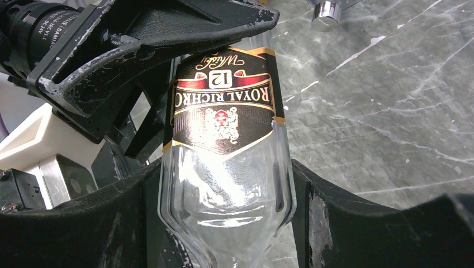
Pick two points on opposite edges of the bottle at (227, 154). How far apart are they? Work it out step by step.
Real span ≈ 6.3 cm
Endpoints: (161, 163), (287, 146)
Span in the image = sqrt((287 - 161)^2 + (163 - 146)^2) = 127 px
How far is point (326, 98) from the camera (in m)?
0.36
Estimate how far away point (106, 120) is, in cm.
15.2
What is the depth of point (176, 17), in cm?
13.3
